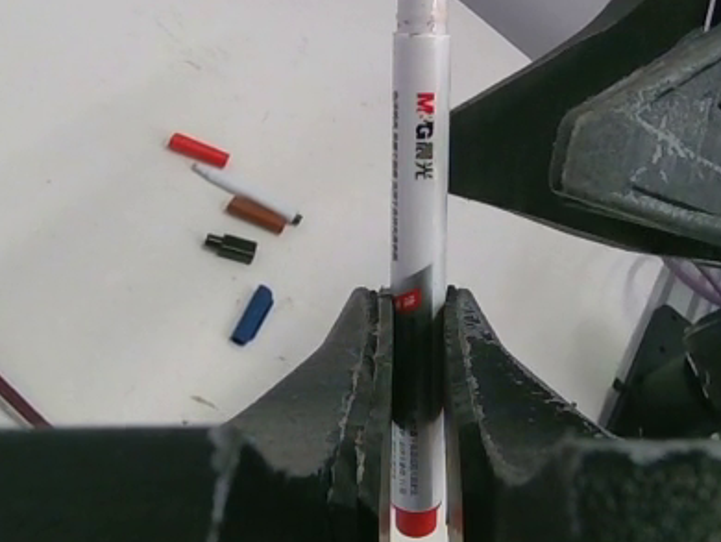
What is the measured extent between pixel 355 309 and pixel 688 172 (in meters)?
0.062

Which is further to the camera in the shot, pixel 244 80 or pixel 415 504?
pixel 244 80

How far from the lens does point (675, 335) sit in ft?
2.002

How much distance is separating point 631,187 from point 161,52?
50.9cm

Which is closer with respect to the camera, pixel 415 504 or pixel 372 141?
pixel 415 504

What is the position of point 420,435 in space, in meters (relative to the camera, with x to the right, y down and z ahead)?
(0.012, 0.031, 0.141)

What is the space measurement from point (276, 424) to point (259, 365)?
398 mm

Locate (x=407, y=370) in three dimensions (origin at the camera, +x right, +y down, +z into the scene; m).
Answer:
(0.009, 0.018, 0.136)

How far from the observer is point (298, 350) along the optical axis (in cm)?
48.8

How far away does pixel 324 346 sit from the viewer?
0.111 metres

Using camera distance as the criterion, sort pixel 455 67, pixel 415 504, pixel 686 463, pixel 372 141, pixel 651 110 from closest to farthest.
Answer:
pixel 686 463 → pixel 651 110 → pixel 415 504 → pixel 372 141 → pixel 455 67

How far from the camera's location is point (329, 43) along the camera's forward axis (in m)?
0.629

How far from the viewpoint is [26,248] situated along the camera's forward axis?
1.489 feet

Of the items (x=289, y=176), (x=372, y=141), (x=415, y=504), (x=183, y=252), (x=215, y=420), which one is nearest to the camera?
(x=415, y=504)

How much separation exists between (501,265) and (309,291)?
16.8 centimetres

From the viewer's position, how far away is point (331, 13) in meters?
0.648

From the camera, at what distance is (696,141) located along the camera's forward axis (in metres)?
0.119

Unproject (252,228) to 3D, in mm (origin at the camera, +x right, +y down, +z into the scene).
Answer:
(-75, -30, 517)

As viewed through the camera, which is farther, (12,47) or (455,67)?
(455,67)

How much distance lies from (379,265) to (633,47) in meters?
0.378

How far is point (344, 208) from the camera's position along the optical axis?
1.816 feet

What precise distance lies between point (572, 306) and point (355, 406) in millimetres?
535

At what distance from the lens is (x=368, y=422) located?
0.280ft
